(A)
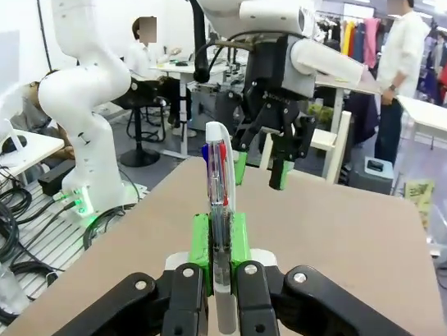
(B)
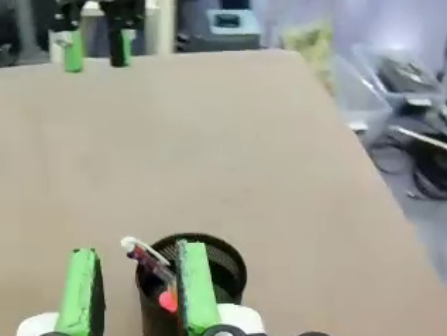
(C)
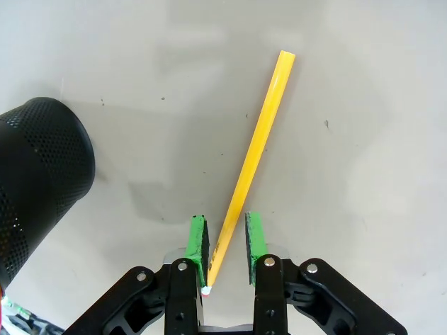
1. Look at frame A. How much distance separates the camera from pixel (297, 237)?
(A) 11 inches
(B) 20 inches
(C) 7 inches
B
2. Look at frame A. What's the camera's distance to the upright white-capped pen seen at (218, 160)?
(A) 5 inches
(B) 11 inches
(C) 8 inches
A
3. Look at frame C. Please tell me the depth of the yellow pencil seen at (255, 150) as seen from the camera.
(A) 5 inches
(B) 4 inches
A
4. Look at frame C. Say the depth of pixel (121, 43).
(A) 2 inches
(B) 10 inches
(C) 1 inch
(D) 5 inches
D
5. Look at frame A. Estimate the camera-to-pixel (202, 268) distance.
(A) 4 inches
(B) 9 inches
A
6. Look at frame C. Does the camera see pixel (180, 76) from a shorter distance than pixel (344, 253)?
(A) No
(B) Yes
B
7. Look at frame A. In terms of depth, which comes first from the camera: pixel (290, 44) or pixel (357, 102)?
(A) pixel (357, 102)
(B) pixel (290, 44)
B
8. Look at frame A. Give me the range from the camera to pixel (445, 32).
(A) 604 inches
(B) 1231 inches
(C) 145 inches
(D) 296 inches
C
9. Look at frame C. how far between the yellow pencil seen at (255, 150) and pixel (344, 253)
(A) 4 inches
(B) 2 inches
A
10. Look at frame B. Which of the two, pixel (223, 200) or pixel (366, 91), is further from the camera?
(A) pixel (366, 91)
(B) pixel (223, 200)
A
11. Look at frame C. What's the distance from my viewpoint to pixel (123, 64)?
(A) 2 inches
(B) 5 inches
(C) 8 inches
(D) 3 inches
B
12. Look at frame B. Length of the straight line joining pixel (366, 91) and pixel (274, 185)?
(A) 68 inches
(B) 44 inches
A
